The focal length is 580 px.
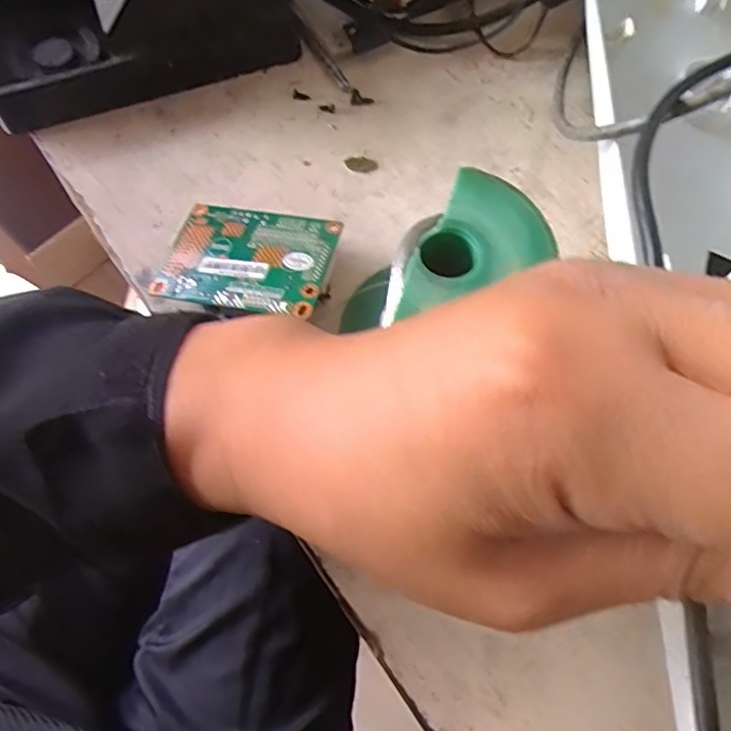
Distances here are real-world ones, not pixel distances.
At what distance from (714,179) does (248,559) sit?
12.68 inches

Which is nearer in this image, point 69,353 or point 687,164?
point 69,353

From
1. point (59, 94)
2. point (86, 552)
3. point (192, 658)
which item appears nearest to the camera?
point (86, 552)

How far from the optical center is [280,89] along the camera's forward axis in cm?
29.0

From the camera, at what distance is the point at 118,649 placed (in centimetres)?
43.2

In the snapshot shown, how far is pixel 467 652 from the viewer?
0.198m

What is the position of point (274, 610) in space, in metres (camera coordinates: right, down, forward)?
(-0.059, 0.159, 0.376)

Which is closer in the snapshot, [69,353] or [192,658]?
[69,353]

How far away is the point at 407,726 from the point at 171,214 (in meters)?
0.844

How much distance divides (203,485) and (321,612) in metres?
0.282

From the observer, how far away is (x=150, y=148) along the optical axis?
10.90 inches

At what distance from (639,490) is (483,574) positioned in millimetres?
32

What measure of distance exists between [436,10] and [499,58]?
0.041 m

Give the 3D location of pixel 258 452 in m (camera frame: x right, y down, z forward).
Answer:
(-0.024, 0.019, 0.127)

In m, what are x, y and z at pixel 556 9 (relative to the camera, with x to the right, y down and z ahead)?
(0.097, -0.180, 0.294)

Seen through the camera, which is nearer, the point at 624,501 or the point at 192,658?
the point at 624,501

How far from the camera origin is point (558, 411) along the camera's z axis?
0.274 ft

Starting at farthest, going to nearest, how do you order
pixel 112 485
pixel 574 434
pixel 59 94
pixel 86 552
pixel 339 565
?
pixel 59 94 > pixel 339 565 > pixel 86 552 > pixel 112 485 > pixel 574 434

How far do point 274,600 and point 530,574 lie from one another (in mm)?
308

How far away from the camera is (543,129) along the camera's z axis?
11.33 inches

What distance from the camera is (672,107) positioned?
0.613 ft

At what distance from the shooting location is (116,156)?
0.276 metres

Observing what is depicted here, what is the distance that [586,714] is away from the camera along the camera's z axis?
0.206 meters
